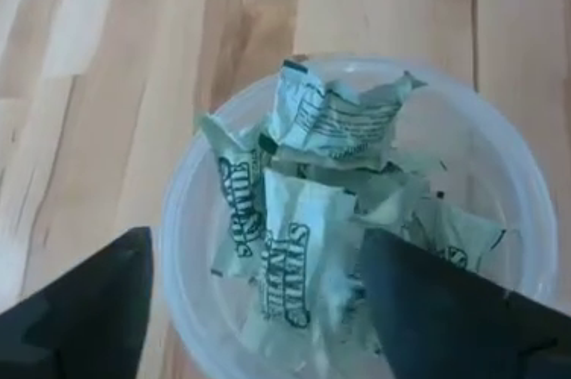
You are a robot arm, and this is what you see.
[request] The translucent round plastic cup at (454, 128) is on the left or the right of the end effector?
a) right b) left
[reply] a
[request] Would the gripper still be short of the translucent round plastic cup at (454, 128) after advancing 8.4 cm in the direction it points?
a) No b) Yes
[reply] a
